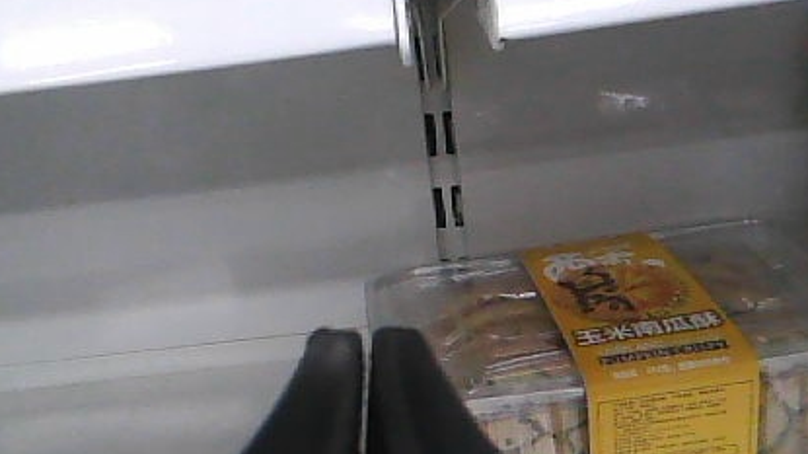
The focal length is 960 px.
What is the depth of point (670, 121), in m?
0.607
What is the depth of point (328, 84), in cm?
60.9
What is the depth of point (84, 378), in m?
0.680
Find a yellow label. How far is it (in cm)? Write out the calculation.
Position in the image: (620, 365)
Opposite edges: (586, 393), (754, 350)
Size in the image = √((754 − 586)² + (393 − 350)²) = 173 px
Physical size ≈ 8.1 cm
Distance from the camera = focal length × physical size ÷ size in the image = 960 × 8.1 ÷ 173 = 44.9 cm
